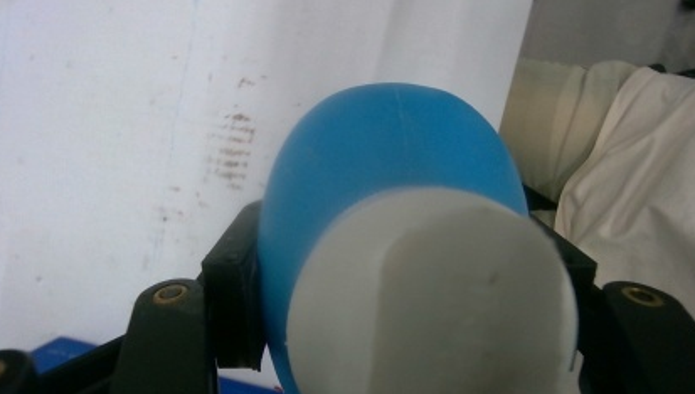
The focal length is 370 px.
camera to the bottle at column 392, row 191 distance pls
Maybe 6.8 cm.
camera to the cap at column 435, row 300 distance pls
Maybe 5.7 cm.
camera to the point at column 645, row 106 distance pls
Maybe 40.6 cm.
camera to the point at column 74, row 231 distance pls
Maybe 35.9 cm.
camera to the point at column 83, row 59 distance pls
Maybe 35.0 cm.
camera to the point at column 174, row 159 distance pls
Maybe 34.9 cm.
